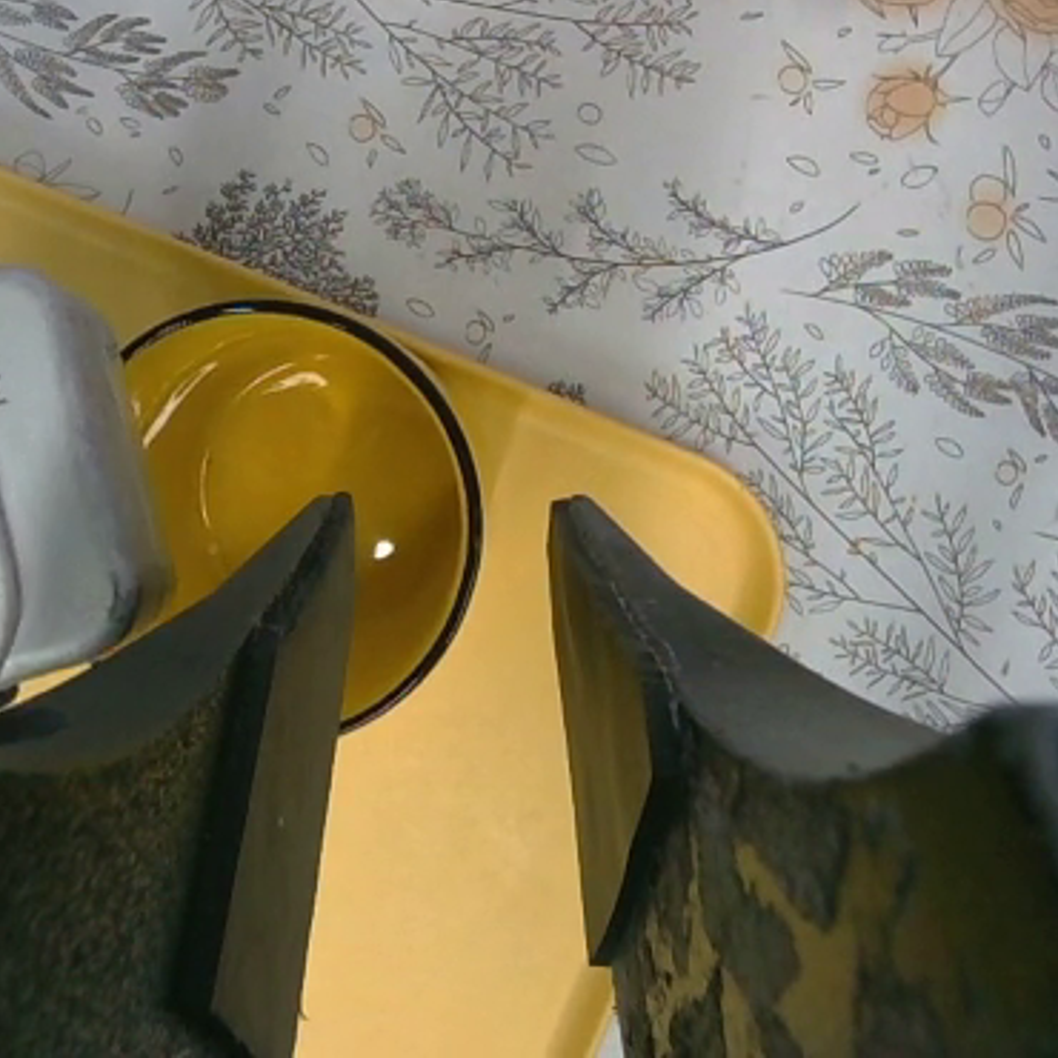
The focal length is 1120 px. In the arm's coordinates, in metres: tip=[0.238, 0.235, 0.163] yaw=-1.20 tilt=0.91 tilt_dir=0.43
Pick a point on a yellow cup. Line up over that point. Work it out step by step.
Yellow cup: at (270, 401)
Going straight down, the gripper lands at: (501, 472)
Gap right in the image ≈ -0.058 m
Gap up in the image ≈ 0.018 m
Image right, in the arm's axes = (cos(yaw), sin(yaw)) = (cos(-1.20), sin(-1.20)) = (0.362, -0.932)
Image up, in the arm's axes = (-sin(yaw), cos(yaw)) = (0.932, 0.362)
Move = gap right × image right + gap up × image up = -0.058 × (0.362, -0.932) + 0.018 × (0.932, 0.362) = (-0.004, 0.061) m
Target = tip + move = (0.238, 0.235) + (-0.004, 0.061) = (0.234, 0.296) m
Distance to move = √((-0.004)² + 0.061²) = 0.061 m
Lined up to begin with (within 0.02 m)? 0.061 ≥ 0.02, so no
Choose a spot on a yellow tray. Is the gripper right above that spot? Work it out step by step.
Yellow tray: at (450, 942)
Going straight down, the gripper lands at: (501, 472)
Gap right in the image ≈ -0.014 m
Gap up in the image ≈ -0.128 m
Image right, in the arm's axes = (cos(yaw), sin(yaw)) = (cos(-1.20), sin(-1.20)) = (0.362, -0.932)
Image up, in the arm's axes = (-sin(yaw), cos(yaw)) = (0.932, 0.362)
Move = gap right × image right + gap up × image up = -0.014 × (0.362, -0.932) + (-0.128) × (0.932, 0.362) = (-0.124, -0.033) m
Target = tip + move = (0.238, 0.235) + (-0.124, -0.033) = (0.114, 0.202) m
Distance to move = √((-0.124)² + (-0.033)²) = 0.128 m
Lined up (within 0.02 m)? 0.128 ≥ 0.02, so no
